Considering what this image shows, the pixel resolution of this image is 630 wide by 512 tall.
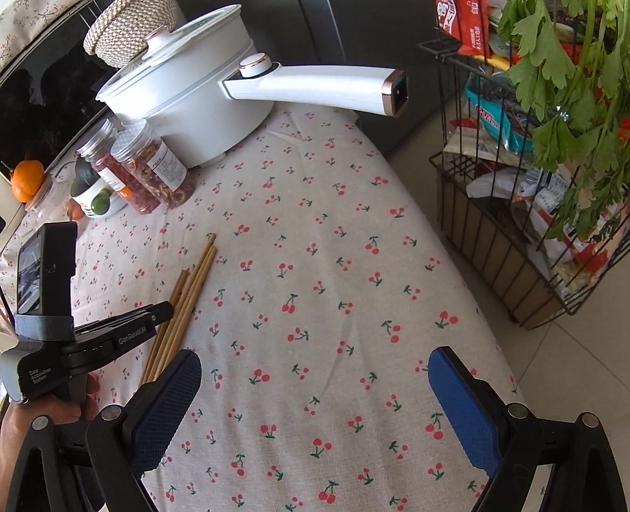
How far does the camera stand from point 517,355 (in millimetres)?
425

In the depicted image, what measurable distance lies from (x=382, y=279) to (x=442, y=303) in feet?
0.174

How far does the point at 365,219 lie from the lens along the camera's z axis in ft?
0.872

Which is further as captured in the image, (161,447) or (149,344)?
(149,344)

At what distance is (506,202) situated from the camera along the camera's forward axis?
1.079 ft

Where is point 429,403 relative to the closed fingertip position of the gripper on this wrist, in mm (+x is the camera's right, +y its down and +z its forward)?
(77, 59, 43)

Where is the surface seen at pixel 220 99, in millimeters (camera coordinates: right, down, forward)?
(-119, -204, 302)

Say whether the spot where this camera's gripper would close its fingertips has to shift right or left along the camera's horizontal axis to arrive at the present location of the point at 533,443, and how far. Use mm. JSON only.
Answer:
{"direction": "right", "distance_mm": 57}

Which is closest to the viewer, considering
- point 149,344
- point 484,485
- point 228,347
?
point 484,485

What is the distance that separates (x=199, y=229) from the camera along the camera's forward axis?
0.324 meters

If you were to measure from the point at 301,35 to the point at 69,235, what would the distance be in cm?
53.1

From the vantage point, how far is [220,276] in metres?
0.282

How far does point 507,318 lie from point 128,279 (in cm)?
62.7

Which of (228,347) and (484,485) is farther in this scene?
(228,347)

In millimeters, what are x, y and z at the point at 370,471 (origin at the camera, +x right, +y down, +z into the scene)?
(37, 141, 159)

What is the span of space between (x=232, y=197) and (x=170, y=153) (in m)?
0.105

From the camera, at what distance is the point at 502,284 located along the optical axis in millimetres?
396

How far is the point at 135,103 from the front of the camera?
0.259m

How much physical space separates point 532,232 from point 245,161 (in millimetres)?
390

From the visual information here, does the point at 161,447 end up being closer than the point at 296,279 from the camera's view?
Yes

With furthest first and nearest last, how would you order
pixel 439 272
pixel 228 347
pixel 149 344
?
1. pixel 149 344
2. pixel 228 347
3. pixel 439 272

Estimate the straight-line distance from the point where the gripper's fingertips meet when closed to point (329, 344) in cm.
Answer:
9.3

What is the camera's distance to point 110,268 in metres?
0.345

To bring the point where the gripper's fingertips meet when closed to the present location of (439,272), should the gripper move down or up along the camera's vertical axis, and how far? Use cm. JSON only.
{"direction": "up", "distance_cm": 3.0}

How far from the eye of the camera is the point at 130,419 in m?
0.064

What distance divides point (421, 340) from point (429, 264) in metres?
0.064

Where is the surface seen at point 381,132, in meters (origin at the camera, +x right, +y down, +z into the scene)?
(0.156, -0.318, 0.630)
